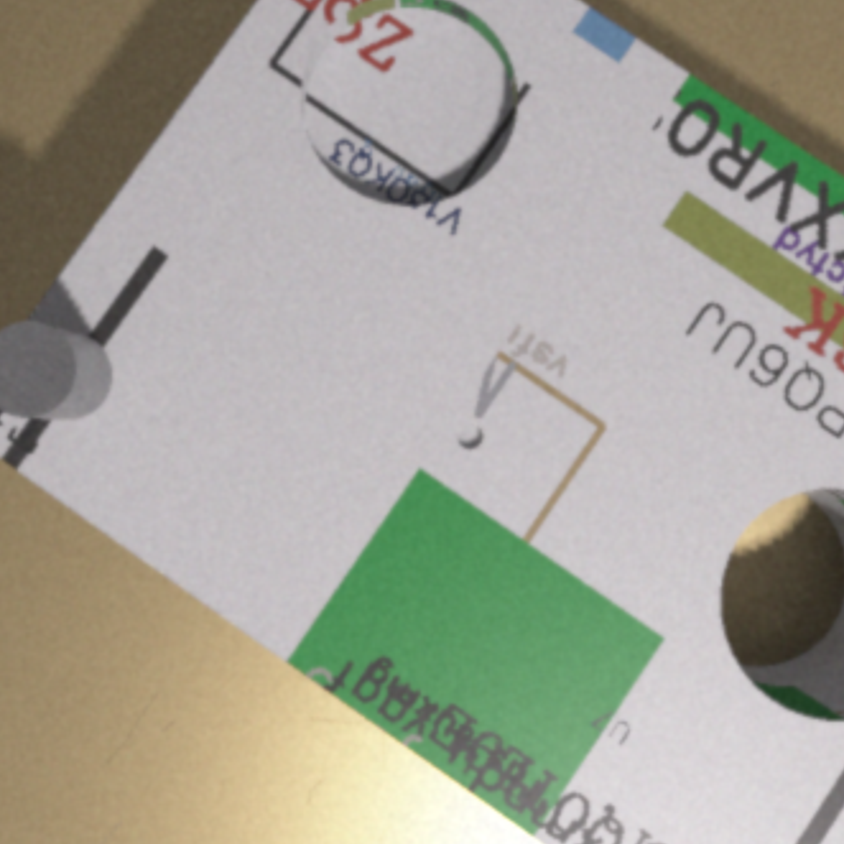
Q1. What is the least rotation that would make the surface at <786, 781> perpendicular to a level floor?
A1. around 90°

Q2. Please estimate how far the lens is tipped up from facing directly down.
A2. around 1°

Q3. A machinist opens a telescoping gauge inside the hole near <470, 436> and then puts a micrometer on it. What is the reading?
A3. around 0.5 cm

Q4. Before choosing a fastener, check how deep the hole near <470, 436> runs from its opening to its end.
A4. around 0.3 cm

